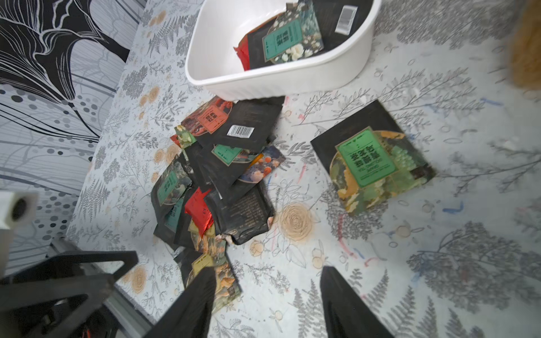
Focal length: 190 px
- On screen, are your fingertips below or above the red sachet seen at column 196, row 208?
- Below.
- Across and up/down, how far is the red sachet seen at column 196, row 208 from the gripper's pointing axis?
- 98 millimetres left, 70 millimetres down.
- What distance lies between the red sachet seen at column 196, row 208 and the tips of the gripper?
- 187 millimetres.
